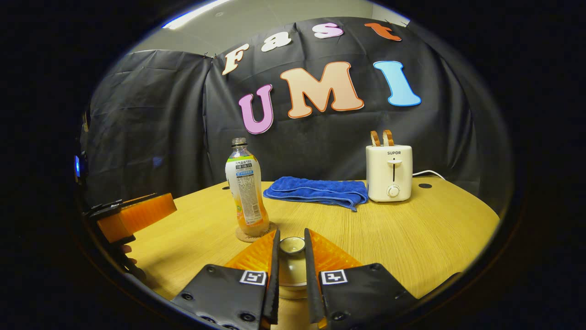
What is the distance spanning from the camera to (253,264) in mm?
77

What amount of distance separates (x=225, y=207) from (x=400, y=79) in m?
0.959

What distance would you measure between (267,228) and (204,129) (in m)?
1.062

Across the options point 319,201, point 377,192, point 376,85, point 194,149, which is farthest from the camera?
point 194,149

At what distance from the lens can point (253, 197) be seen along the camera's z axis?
0.245m

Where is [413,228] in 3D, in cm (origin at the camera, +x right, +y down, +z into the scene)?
(23.0, 12.9, 19.4)

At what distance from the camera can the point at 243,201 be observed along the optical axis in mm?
239

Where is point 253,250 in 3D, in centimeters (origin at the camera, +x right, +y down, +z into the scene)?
(-3.2, 7.3, 9.8)

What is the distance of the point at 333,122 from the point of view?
0.626 meters

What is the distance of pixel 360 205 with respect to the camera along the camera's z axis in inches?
13.91

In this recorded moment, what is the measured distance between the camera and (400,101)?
0.466 metres

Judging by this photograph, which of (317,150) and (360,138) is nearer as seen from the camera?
(360,138)

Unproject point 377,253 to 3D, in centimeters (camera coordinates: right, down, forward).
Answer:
(12.7, 14.7, 16.5)

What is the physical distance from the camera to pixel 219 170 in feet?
3.051

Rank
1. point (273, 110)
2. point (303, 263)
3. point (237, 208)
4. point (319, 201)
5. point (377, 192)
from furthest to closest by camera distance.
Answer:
point (273, 110), point (319, 201), point (377, 192), point (237, 208), point (303, 263)

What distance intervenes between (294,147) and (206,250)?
2.035 feet

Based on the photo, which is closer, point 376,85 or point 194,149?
point 376,85

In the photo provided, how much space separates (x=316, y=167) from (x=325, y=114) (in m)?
0.289

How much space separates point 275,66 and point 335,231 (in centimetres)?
99.0

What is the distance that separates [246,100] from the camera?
0.803m

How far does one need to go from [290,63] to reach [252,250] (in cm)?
96.6

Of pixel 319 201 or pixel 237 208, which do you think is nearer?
pixel 237 208

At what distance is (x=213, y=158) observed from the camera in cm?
94.4
